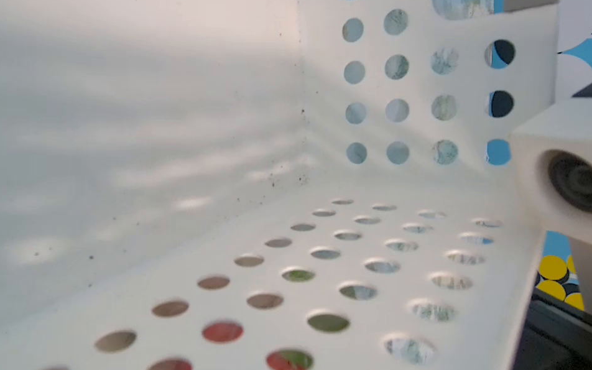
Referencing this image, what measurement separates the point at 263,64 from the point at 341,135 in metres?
0.040

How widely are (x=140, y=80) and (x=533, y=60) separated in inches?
4.34

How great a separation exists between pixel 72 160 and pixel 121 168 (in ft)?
0.050

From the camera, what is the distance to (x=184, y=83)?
0.121 m

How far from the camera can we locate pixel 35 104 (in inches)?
3.23

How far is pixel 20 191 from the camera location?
80 millimetres

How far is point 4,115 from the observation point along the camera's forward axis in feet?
0.249

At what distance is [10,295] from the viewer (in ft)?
0.260

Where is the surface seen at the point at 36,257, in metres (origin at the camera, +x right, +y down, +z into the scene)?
(-0.059, 0.015, 0.084)

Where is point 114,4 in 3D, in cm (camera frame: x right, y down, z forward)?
(-4.6, -4.4, 10.0)

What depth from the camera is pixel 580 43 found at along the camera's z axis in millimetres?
609

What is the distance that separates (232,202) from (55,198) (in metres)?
0.069

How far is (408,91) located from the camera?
0.151 meters

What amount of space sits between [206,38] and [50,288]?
80 mm

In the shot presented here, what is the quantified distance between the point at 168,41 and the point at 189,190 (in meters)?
0.043

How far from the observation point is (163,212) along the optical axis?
12.0cm

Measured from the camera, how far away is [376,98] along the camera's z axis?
155 mm

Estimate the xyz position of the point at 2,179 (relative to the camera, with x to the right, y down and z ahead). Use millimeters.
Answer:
(-61, -1, 76)
